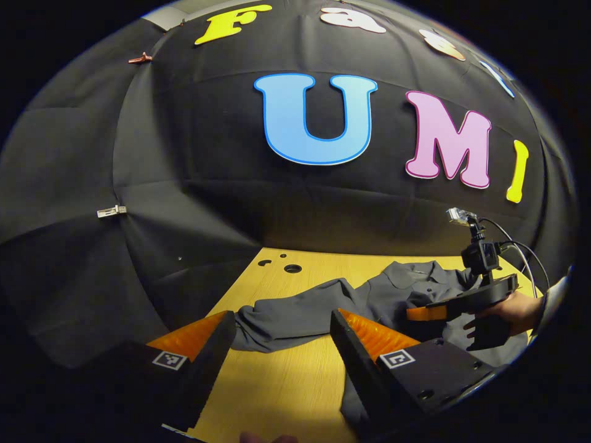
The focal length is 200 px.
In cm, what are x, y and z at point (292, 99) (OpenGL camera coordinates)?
(0.0, 37.5, -43.7)

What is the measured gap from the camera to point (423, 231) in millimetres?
576

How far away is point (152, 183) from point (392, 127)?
2.449 feet

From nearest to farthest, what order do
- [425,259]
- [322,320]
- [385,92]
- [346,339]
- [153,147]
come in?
[346,339], [322,320], [385,92], [153,147], [425,259]

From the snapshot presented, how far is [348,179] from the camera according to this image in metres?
0.53

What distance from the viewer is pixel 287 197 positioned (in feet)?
1.93

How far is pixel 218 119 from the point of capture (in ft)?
1.56

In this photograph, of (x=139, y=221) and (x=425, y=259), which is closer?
(x=139, y=221)

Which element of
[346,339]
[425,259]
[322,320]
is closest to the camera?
[346,339]

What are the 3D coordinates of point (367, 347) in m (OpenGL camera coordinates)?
(0.042, -0.080, -0.084)

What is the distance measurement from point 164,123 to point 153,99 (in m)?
0.13

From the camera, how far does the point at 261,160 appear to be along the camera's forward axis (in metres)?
0.53

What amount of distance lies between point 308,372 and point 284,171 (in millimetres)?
537

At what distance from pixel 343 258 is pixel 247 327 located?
427 millimetres

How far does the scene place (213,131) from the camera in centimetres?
49.6

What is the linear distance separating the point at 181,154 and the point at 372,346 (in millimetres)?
687

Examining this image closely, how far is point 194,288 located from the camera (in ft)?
2.00

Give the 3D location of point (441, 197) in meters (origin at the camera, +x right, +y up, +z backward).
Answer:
(0.471, 0.088, -0.502)

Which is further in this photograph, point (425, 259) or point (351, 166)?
point (425, 259)

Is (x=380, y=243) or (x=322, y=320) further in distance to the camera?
(x=380, y=243)

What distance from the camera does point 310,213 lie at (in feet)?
2.00

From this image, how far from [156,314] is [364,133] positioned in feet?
3.03

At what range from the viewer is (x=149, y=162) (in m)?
0.48
